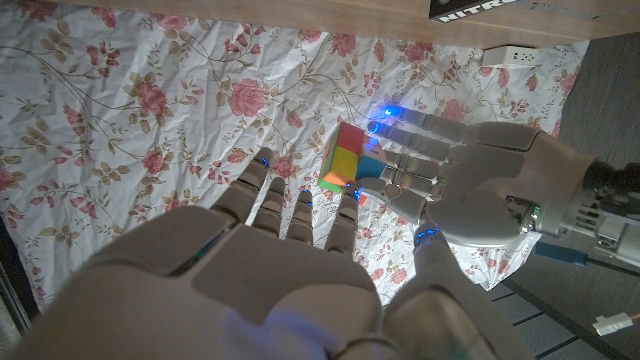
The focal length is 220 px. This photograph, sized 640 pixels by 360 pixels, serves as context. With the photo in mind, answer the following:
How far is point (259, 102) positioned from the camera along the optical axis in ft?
1.769

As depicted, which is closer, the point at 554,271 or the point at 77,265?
the point at 77,265

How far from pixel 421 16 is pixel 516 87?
1.824 feet

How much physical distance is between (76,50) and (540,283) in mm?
2612

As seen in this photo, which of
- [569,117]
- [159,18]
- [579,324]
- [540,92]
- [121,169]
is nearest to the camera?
[159,18]

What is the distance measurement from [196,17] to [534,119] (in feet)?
3.403

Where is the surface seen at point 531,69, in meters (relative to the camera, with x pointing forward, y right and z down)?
(0.728, 0.674, -0.356)

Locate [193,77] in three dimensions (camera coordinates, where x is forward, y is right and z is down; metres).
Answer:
(0.486, -0.283, -0.222)

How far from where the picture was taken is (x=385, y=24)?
18.87 inches

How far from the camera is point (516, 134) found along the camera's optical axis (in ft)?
0.636

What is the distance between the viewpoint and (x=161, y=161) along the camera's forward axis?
514mm

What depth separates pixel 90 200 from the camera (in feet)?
1.642

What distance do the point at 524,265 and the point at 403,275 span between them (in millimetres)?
1645

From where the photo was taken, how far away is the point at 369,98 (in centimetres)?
59.9

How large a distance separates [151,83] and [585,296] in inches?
94.79

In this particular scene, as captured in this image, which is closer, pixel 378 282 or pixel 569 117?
pixel 378 282

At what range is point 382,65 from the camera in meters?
0.592

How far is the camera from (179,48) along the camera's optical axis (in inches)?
18.26

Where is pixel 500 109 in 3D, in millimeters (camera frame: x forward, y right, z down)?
(768, 606, -249)

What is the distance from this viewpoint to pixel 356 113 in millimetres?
599

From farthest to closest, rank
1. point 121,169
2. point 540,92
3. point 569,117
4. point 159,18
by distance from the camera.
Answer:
point 569,117, point 540,92, point 121,169, point 159,18

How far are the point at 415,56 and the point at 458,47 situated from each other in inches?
6.43

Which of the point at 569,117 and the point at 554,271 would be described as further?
the point at 554,271
